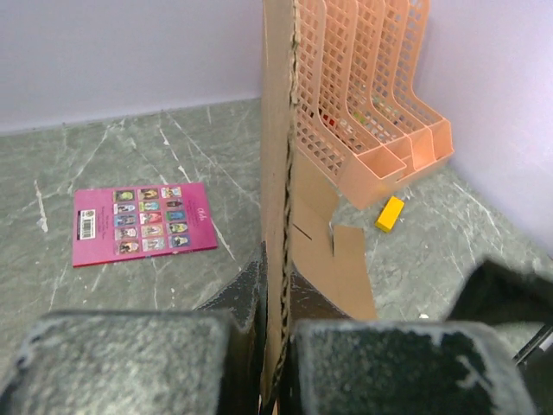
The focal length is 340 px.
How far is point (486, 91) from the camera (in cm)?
74.3
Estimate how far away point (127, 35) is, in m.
0.566
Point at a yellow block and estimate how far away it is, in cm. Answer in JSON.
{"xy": [389, 216], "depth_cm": 63.3}
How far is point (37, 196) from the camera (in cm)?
50.6
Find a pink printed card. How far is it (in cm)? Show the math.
Location: (122, 224)
Endpoints: (73, 228), (209, 211)
Size in the image = √((209 − 73)² + (228 − 211)²) = 137 px
Real size ≈ 19.7 cm
Depth = focal length × real size ÷ size in the image = 340 × 19.7 ÷ 137 = 48.9 cm
